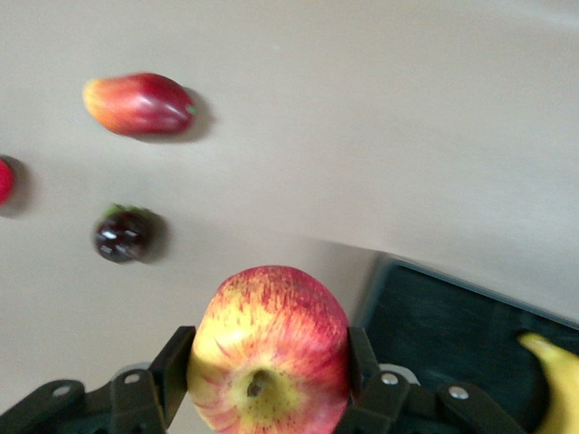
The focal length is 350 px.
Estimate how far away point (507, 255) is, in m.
0.368
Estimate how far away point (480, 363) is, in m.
0.379
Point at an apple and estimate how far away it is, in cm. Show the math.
Location: (270, 359)
Opposite edges: (192, 349), (347, 349)
Apparent size = 347 - 192 = 155 px
Physical size ≈ 6.1 cm
Depth = focal length * physical size / apparent size = 350 * 6.1 / 155 = 13.8 cm
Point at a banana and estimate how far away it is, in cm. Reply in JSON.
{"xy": [559, 363], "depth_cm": 34.6}
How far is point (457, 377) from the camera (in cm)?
38.4
